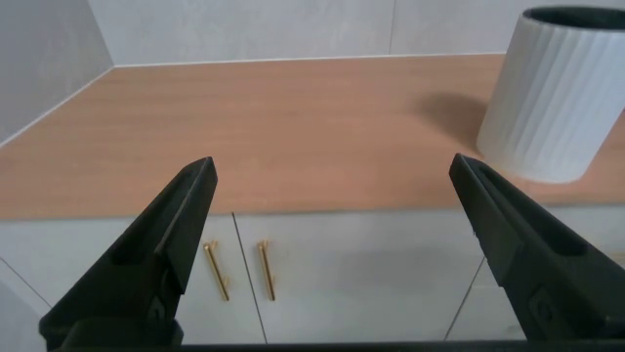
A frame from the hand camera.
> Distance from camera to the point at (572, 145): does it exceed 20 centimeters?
yes
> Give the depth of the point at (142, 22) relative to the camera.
around 84.0 centimeters
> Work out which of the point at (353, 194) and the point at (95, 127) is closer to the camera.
the point at (353, 194)
